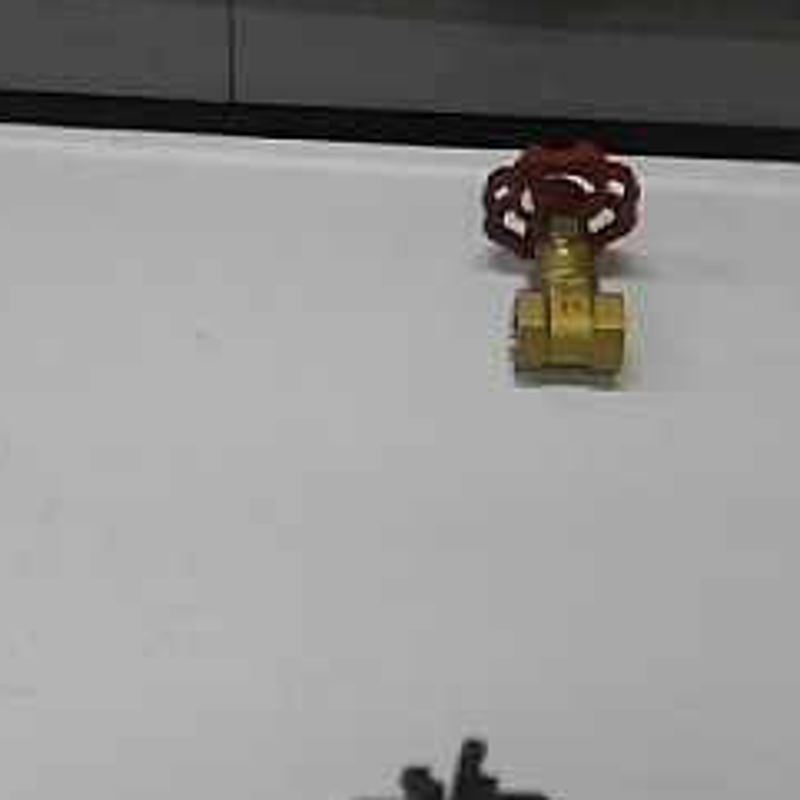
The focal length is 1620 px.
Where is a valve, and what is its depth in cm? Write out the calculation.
Position in the image: (556, 204)
Opposite edges: (552, 378), (563, 146)
Size in the image = √((563 − 552)² + (378 − 146)²) = 232 px
True size ≈ 7.5 cm
Depth = focal length × true size / size in the image = 1620 × 7.5 / 232 = 52.4 cm
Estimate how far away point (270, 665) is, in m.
0.42
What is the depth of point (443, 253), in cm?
55.3
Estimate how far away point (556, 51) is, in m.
0.58
